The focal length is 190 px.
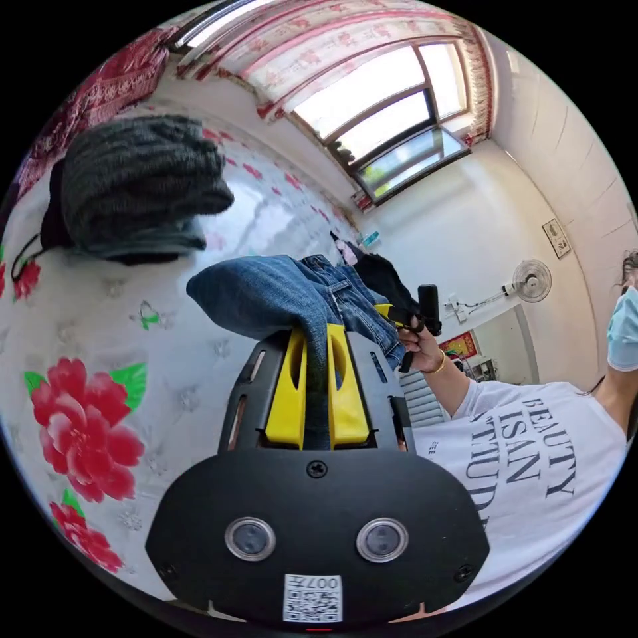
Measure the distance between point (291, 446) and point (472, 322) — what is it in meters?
2.469

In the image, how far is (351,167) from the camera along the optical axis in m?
1.840

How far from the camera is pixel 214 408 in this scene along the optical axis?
0.280 metres

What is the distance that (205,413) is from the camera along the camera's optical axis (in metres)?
0.262

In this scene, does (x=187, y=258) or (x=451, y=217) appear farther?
(x=451, y=217)

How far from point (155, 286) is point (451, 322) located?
2.501 metres

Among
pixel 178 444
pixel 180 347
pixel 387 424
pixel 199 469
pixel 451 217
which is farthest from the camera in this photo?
pixel 451 217

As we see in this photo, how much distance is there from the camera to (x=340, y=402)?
7.4cm

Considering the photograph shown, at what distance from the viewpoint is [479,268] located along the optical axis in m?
1.620

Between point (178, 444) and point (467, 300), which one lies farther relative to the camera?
point (467, 300)

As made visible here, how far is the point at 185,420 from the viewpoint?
0.230m

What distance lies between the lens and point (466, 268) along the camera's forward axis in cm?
171.6

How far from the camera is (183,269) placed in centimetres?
34.6

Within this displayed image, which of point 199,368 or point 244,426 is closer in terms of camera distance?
point 244,426

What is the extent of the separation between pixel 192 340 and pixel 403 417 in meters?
0.368

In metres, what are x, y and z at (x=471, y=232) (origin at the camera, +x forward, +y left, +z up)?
(1.592, -1.740, 1.061)

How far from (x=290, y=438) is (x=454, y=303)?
2.409m

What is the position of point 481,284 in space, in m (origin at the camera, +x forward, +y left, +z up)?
(1.637, -1.825, 0.460)

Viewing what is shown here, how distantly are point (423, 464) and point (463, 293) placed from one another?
2409 millimetres

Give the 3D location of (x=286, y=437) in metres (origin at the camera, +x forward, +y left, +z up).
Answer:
(0.060, 0.013, -0.041)

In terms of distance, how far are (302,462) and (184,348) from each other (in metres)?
0.344

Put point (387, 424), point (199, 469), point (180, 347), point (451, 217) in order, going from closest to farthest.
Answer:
point (199, 469) → point (387, 424) → point (180, 347) → point (451, 217)

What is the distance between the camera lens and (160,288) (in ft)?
0.942
